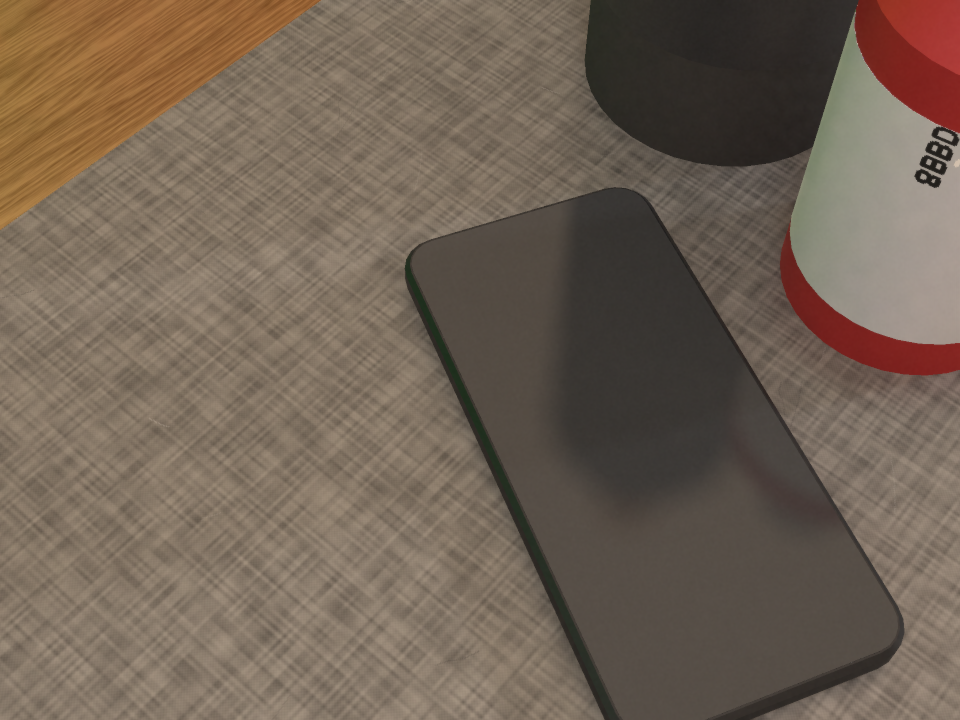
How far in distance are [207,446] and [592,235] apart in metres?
0.12

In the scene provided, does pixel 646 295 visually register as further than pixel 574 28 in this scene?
No

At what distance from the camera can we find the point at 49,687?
1.051 ft

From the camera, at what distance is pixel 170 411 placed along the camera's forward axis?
365 millimetres

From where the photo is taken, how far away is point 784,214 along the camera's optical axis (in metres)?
0.41

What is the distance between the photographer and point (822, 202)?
35.4 centimetres

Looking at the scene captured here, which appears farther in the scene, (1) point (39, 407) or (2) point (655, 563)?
(1) point (39, 407)

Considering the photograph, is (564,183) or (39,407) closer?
(39,407)

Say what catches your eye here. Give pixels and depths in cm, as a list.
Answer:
- phone (648, 466): 34.8 cm

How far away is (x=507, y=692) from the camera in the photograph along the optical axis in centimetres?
32.1

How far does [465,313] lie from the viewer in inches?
14.76

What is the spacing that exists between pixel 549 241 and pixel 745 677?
0.14 meters

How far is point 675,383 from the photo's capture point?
36.2cm

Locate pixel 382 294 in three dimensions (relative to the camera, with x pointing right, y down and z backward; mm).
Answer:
(-28, -19, -389)

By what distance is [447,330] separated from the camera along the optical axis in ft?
1.22

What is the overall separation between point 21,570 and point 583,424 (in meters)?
0.15

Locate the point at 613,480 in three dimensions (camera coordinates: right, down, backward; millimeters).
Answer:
(34, 31, -345)

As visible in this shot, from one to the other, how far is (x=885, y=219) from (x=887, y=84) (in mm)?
38
